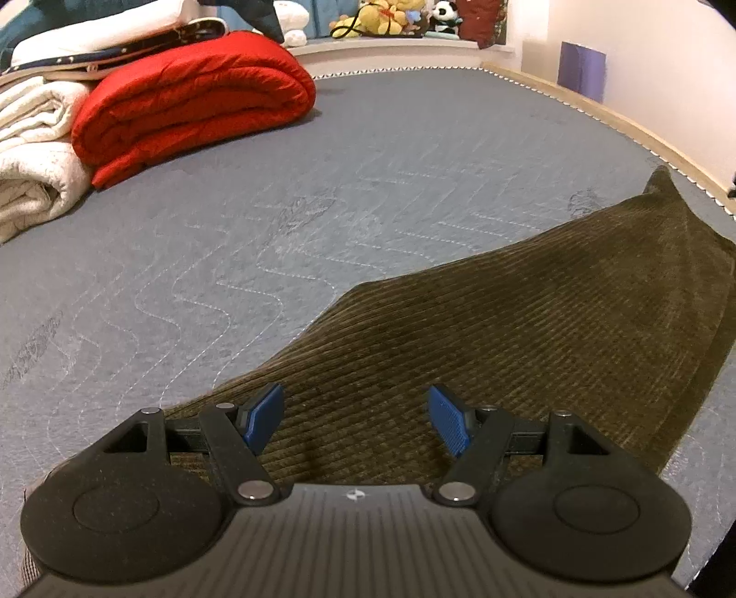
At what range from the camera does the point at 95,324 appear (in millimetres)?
325

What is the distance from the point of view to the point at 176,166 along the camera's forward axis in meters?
0.628

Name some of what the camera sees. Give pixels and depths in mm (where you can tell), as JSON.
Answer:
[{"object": "grey quilted mattress", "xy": [349, 193], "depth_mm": 454}, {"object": "olive-brown corduroy pants", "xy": [506, 340]}, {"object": "folded red duvet", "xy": [193, 96], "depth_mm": 564}, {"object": "purple box", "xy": [582, 69], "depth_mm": 852}]

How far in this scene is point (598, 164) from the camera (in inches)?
19.94

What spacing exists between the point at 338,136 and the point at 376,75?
697 millimetres

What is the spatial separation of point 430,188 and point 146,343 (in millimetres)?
401

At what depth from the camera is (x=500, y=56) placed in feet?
3.718

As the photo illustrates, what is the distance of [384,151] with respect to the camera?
549 millimetres

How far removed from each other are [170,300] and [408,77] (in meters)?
1.098

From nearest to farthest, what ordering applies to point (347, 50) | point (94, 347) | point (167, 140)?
point (94, 347) < point (167, 140) < point (347, 50)

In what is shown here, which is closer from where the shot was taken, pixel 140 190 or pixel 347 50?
pixel 140 190

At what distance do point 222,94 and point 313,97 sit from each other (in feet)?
0.700

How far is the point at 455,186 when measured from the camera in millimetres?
447

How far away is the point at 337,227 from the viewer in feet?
1.315

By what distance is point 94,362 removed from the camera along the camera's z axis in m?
0.288

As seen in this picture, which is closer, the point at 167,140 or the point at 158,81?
the point at 158,81

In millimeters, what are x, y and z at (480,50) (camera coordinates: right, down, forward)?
(525, -1104, 1106)

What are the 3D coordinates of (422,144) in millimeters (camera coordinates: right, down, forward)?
(114, -290, 561)
